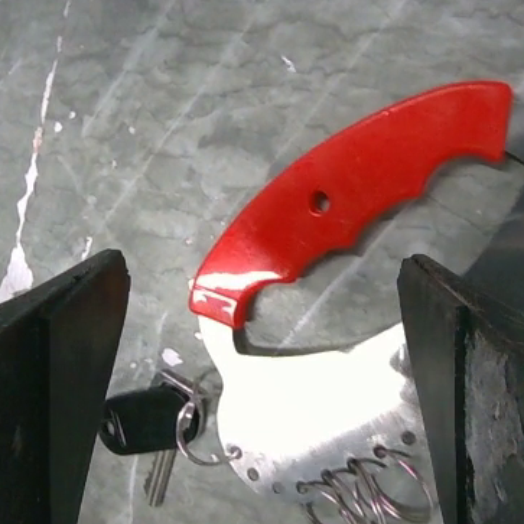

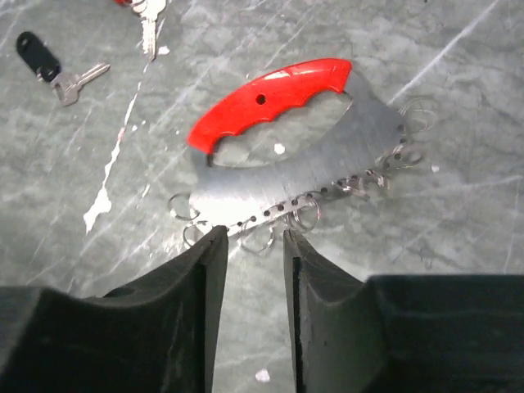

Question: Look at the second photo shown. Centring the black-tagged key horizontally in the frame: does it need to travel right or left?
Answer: right

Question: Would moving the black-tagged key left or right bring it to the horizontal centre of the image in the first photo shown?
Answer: right

